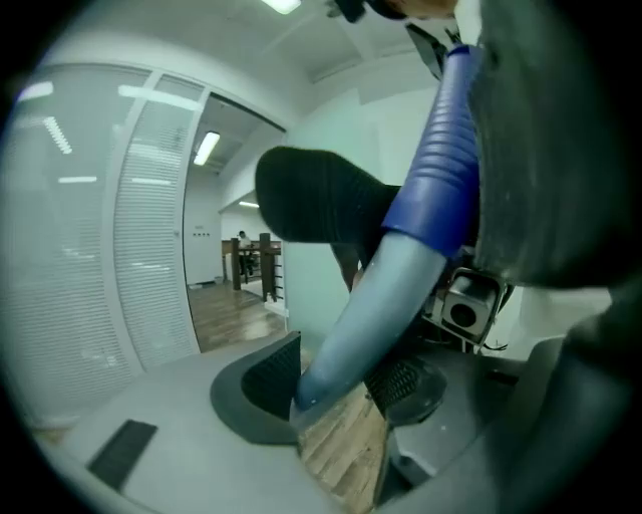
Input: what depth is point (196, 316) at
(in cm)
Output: 198.4 cm
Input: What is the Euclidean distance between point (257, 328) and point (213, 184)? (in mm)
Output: 4506 mm
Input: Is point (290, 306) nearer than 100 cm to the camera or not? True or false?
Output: False
